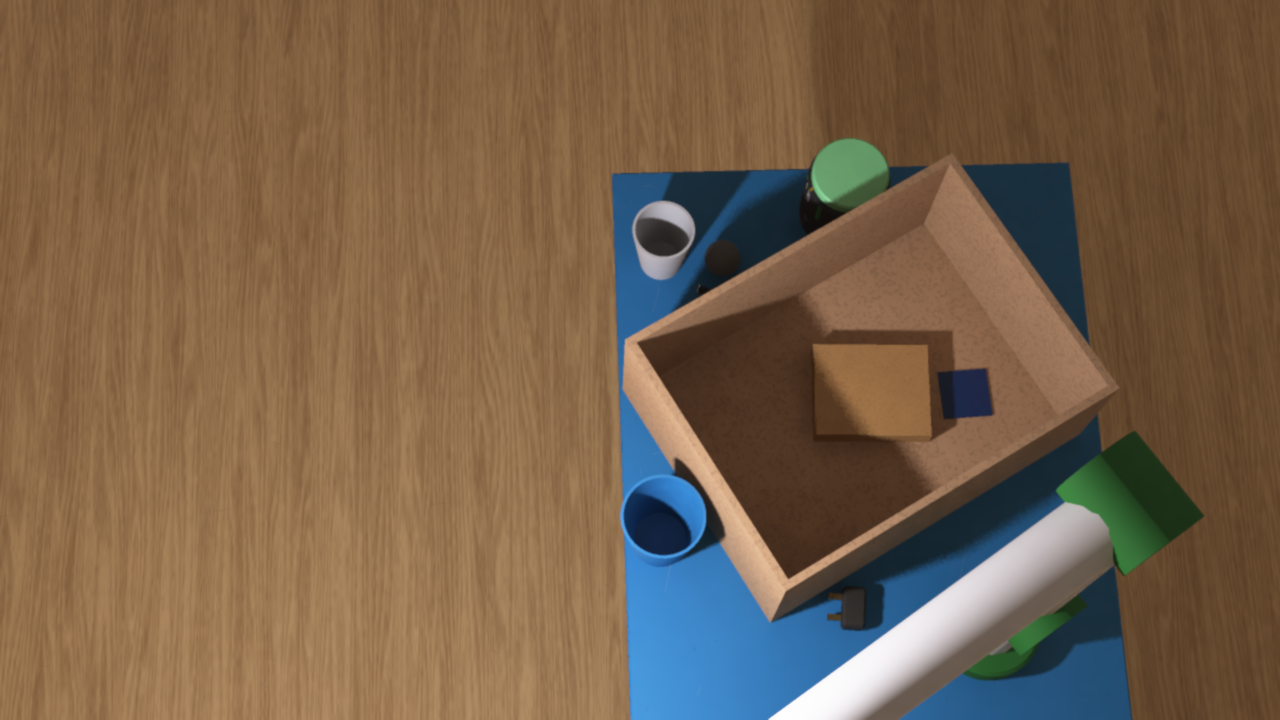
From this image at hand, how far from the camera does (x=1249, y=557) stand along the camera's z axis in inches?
109.42

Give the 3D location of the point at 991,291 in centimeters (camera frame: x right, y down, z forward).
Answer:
(38.1, -7.4, 210.0)

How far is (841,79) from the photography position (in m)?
2.999

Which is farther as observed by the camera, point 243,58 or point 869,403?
point 243,58

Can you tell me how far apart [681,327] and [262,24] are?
4.223 ft

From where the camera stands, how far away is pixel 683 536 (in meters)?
2.059

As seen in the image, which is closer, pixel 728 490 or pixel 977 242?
pixel 728 490

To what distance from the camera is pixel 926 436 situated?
81.73 inches

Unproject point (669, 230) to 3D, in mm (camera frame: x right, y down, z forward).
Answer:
(33, -143, 2135)

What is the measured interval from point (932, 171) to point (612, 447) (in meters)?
0.923

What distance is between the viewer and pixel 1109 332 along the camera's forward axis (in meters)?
2.881

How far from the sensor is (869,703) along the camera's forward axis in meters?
1.575

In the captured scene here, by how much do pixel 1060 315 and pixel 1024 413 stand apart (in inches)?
6.92

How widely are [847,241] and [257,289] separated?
112.9 cm

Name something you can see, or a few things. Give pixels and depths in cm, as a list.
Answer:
- cup [663,519]: 206.4 cm

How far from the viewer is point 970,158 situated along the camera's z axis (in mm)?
2963

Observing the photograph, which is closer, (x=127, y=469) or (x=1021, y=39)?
(x=127, y=469)

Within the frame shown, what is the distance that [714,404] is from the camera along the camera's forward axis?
6.909 feet
